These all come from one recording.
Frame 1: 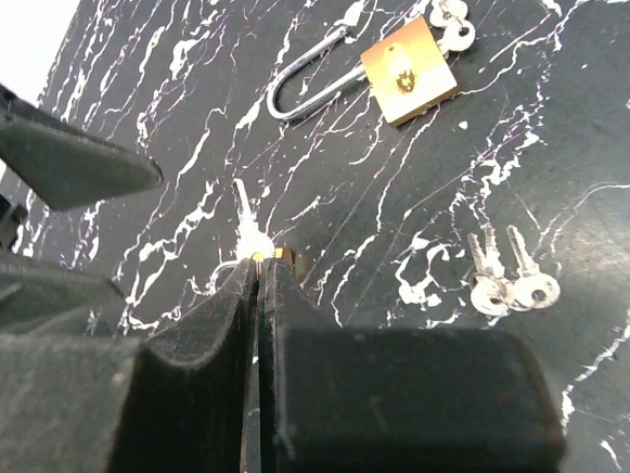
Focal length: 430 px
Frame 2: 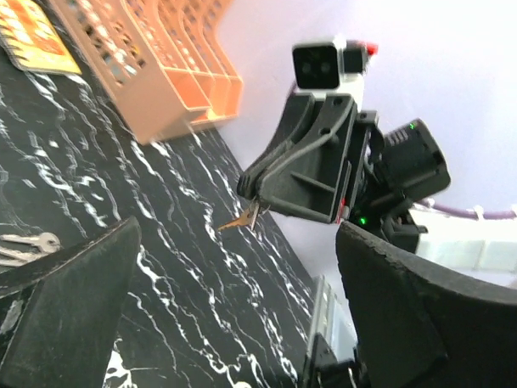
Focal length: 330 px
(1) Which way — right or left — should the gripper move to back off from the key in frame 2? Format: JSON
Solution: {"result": "right"}
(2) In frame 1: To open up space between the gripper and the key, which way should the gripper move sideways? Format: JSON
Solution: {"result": "left"}
